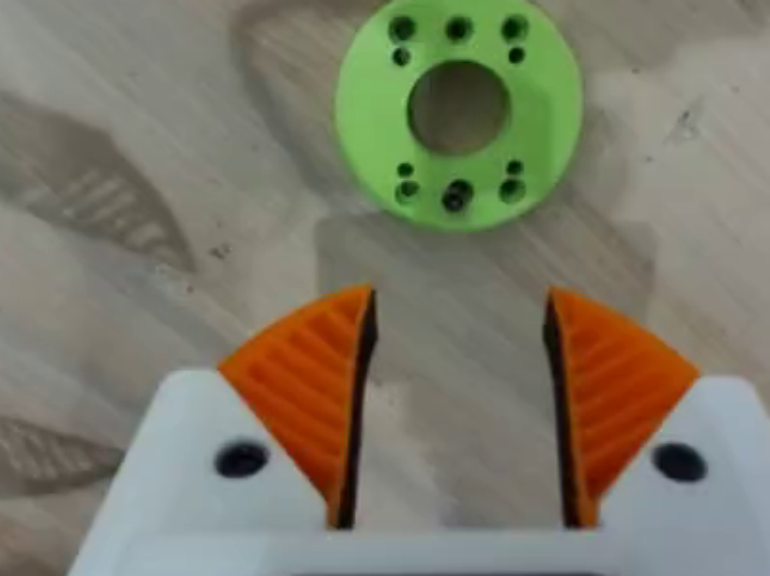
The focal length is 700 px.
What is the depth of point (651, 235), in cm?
28.8
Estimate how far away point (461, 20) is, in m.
0.240
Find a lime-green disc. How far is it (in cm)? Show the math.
Pixel: (459, 20)
Edges: (336, 105), (580, 105)
Span in the image = 580 − 336 = 244 px
Physical span ≈ 8.6 cm
Depth = focal length × physical span ÷ span in the image = 700 × 8.6 ÷ 244 = 24.7 cm
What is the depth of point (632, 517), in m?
0.101
